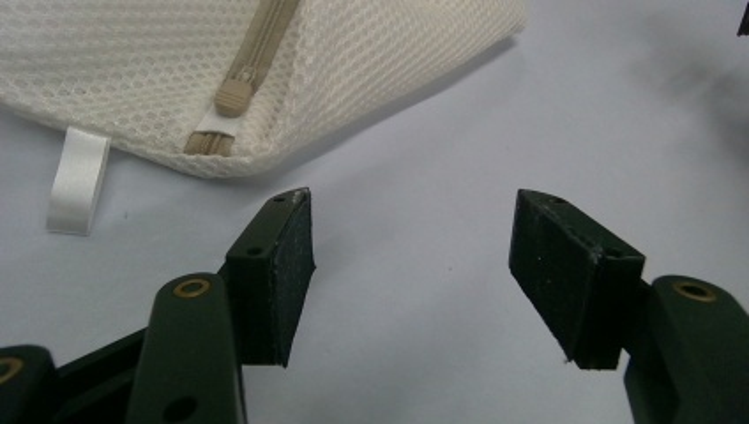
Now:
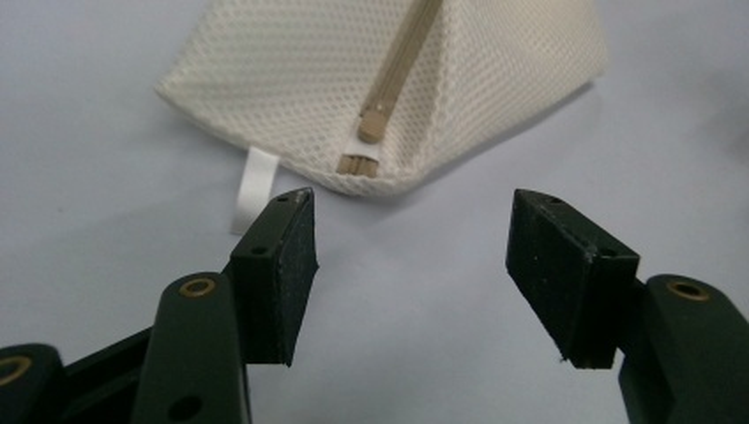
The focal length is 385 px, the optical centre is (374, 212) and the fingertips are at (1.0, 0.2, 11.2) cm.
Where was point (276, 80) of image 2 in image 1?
[102, 46]
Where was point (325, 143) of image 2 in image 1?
[170, 120]
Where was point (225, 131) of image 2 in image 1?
[28, 110]
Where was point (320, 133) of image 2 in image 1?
[164, 108]
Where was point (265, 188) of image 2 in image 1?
[92, 175]
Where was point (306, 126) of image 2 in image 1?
[146, 100]
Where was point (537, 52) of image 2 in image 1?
[432, 4]
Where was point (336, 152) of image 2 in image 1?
[184, 130]
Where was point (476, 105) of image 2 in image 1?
[351, 65]
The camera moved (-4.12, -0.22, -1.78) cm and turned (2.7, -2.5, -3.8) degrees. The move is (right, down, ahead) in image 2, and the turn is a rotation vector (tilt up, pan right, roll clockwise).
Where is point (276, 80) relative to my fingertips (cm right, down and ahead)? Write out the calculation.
Same point in image 1: (102, 46)
Lens distortion: small
Without the rotation = (102, 46) rotated by (-2.7, 2.5, 3.8) degrees = (142, 55)
Parallax in x = 142 - 276 = -134 px
Pixels from centre = 142 - 374 = -232 px
Depth = (focal length * move right - pixels from centre * move ahead) / parallax = (385 * (-4.12) - (-232) * (-1.78)) / (-134) = (-1586.2 - 412.96) / (-134) = -1999.16 / (-134) = 14.9 cm
Right of the camera = (x - centre x) * depth / focal length = (276 - 374) * 14.9 / 385 = -3.8 cm
Down from the camera = (y - centre y) * depth / focal length = (80 - 212) * 14.9 / 385 = -5.1 cm
Offset = (right, down, depth) - fingertips = (-3.8, -5.1, 14.9) - (1.0, 0.2, 11.2) = (-4.8, -5.3, 3.7) cm
Would the fingertips close on that exact spot? no
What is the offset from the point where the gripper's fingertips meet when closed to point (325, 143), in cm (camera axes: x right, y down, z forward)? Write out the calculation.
Same point in image 1: (170, 120)
Lens distortion: small
Without the rotation = (170, 120) rotated by (-2.7, 2.5, 3.8) degrees = (199, 128)
Parallax in x = 199 - 325 = -126 px
Pixels from centre = 199 - 374 = -175 px
Depth = (focal length * move right - pixels from centre * move ahead) / parallax = (385 * (-4.12) - (-175) * (-1.78)) / (-126) = (-1586.2 - 311.5) / (-126) = -1897.7 / (-126) = 15.1 cm
Right of the camera = (x - centre x) * depth / focal length = (325 - 374) * 15.1 / 385 = -1.9 cm
Down from the camera = (y - centre y) * depth / focal length = (143 - 212) * 15.1 / 385 = -2.7 cm
Offset = (right, down, depth) - fingertips = (-1.9, -2.7, 15.1) - (1.0, 0.2, 11.2) = (-2.9, -2.9, 3.9) cm
Would the fingertips close on that exact spot? no
